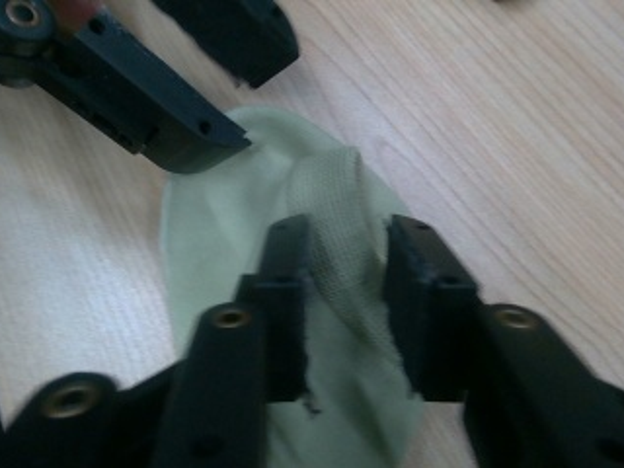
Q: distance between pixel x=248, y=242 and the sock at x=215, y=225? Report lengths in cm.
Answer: 1.0 cm.
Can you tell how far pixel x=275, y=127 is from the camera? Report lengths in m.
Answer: 0.112 m.
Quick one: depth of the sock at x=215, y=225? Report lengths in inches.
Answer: 4.1 in.
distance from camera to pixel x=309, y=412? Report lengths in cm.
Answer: 9.1 cm.
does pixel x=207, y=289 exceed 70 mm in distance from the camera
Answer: Yes.
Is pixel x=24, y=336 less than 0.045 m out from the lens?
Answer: No.
